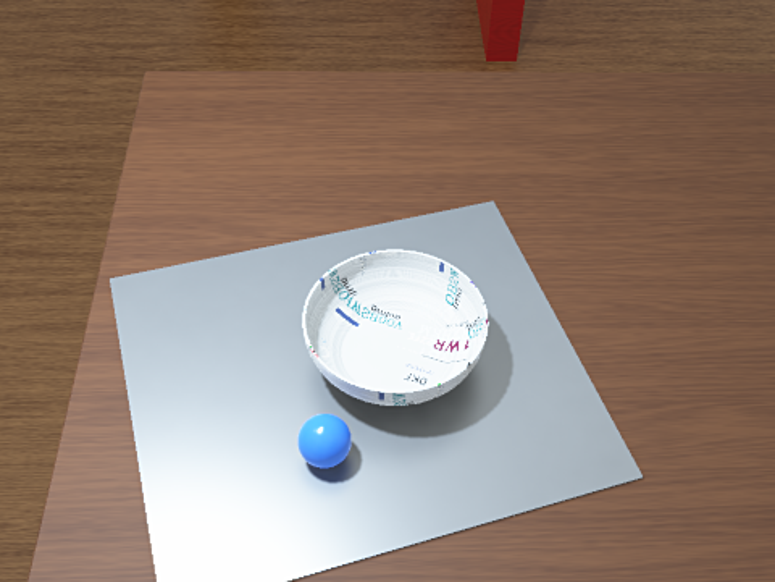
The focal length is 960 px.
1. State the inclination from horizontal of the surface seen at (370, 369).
Roughly 0°
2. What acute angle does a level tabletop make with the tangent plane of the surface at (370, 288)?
Roughly 48°
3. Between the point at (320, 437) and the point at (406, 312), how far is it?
Roughly 175 millimeters
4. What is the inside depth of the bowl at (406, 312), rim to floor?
Roughly 48 millimeters
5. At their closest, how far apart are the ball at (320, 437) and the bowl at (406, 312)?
Roughly 22 millimeters
